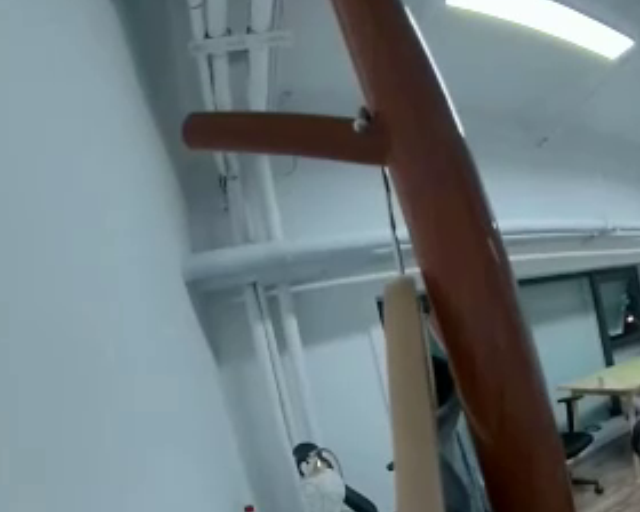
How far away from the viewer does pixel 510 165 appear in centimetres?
244.8

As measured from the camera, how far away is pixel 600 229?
2.093m

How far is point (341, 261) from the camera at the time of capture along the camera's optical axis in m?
1.873

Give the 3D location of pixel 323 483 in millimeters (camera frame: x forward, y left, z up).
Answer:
(886, 19, -665)

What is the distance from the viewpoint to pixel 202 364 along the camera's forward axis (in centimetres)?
161.2

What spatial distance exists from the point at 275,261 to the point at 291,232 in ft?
1.233

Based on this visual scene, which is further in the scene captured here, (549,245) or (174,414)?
(549,245)

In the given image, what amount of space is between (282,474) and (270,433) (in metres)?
0.251

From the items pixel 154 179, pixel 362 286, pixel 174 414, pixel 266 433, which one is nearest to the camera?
pixel 174 414

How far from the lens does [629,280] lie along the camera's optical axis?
8.729ft

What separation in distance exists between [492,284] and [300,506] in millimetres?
2104

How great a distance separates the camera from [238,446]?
1.757 metres

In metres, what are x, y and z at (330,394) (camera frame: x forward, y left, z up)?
(1.906, -0.038, -0.791)

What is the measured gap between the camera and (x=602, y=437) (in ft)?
6.244

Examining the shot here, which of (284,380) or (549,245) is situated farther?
(549,245)

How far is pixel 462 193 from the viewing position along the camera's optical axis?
11.1 centimetres

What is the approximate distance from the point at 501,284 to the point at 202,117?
0.426 feet

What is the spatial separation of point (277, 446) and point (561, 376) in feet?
7.717

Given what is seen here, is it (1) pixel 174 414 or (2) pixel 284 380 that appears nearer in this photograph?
(1) pixel 174 414

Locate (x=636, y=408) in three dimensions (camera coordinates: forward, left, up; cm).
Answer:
(161.5, -223.2, -93.9)

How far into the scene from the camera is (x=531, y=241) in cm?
212.9

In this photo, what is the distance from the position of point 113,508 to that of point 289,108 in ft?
7.602

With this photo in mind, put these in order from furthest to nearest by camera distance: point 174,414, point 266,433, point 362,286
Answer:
point 362,286
point 266,433
point 174,414
